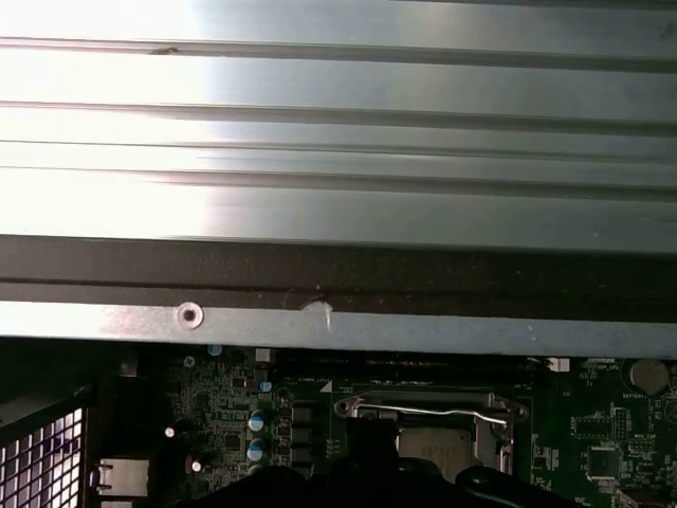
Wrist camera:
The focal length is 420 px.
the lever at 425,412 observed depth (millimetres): 217
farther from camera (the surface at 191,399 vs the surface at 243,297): surface at 191,399
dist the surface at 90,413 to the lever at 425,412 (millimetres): 161
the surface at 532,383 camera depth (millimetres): 220
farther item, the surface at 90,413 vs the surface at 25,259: surface at 90,413
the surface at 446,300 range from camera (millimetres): 76
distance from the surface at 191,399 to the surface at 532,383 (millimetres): 181
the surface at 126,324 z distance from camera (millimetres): 75
